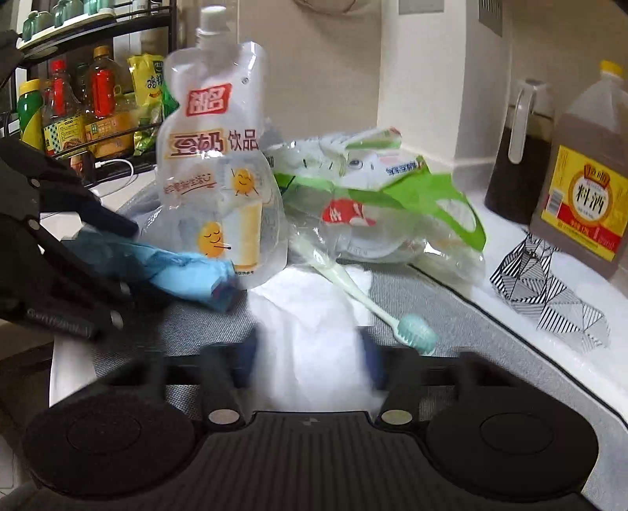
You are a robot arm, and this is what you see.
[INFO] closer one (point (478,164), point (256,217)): Point (256,217)
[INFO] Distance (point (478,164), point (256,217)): 14 inches
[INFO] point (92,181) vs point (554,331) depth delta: 12 inches
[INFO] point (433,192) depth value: 7 inches
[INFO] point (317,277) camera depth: 8 inches
